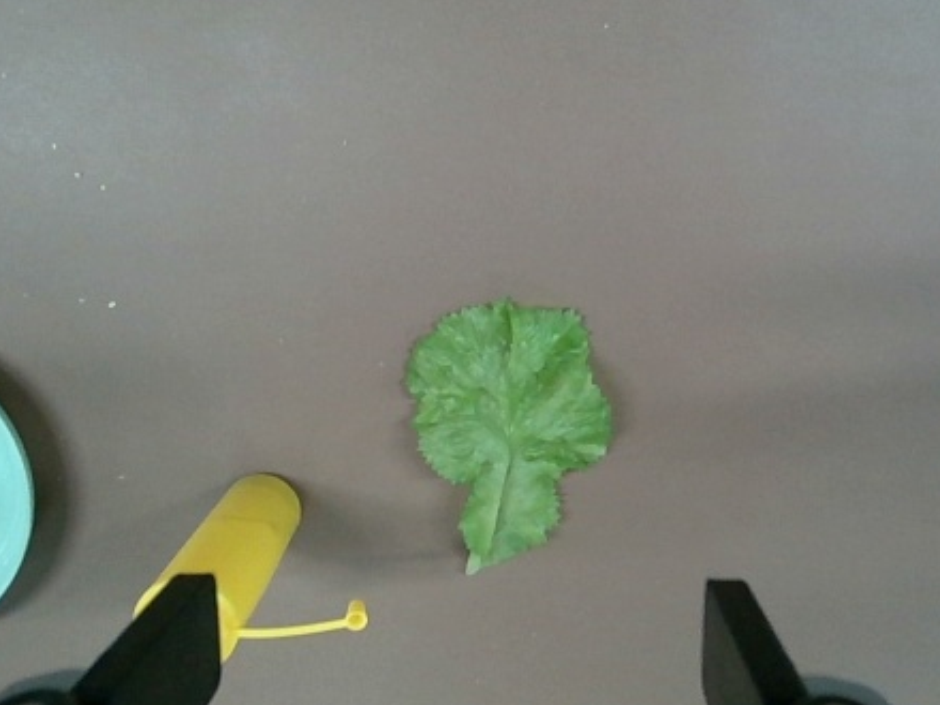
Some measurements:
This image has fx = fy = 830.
The yellow squeeze bottle at <242, 539> would fall on which page of a book spread, right or left, if the image is printed mirrored?
right
In OpenGL-style texture coordinates with v = 0 at the bottom of the image, which has the greater v, the leaf at <511, 409> or the yellow squeeze bottle at <242, 539>?
the leaf
Cropping steadily from the left border, which object starts losing pixels first: the yellow squeeze bottle at <242, 539> or the leaf at <511, 409>?
the yellow squeeze bottle
